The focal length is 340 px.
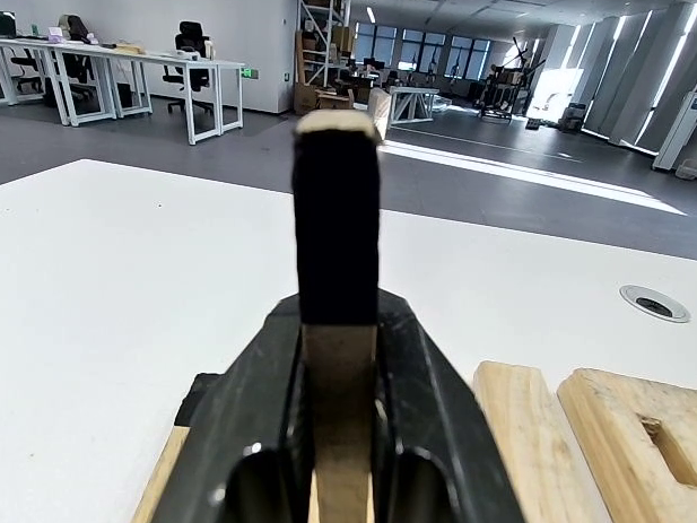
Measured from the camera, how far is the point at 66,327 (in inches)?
8.35

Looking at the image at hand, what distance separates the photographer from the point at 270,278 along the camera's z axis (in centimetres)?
28.1

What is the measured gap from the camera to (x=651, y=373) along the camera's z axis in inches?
9.10

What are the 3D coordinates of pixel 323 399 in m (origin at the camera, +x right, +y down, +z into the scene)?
(-0.005, 0.027, 0.064)

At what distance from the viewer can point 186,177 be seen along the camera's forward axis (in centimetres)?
45.4

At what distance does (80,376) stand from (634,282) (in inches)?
18.48

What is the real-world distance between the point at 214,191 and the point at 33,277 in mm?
213

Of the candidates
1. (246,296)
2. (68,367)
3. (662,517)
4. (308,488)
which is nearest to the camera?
(308,488)

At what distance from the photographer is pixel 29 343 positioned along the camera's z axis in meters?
0.197

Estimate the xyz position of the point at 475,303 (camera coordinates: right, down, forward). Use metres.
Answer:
(0.106, 0.035, 0.285)

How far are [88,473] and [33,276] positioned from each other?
180mm

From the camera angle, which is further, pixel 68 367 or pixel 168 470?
pixel 68 367

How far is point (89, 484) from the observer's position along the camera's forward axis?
138 mm

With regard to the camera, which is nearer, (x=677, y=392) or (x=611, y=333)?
(x=677, y=392)

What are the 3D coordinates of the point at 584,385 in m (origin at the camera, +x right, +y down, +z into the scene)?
(0.138, 0.073, 0.197)

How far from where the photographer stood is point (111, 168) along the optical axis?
45.1 centimetres

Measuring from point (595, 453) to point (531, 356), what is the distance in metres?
0.070

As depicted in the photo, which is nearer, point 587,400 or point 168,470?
point 168,470

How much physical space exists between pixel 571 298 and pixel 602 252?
0.473 ft

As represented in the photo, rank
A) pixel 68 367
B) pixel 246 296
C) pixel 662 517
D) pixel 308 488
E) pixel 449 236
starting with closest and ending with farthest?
pixel 308 488 < pixel 662 517 < pixel 68 367 < pixel 246 296 < pixel 449 236

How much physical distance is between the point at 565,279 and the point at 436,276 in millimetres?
136

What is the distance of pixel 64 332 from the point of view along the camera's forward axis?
0.683 feet

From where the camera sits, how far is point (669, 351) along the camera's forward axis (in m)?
0.258
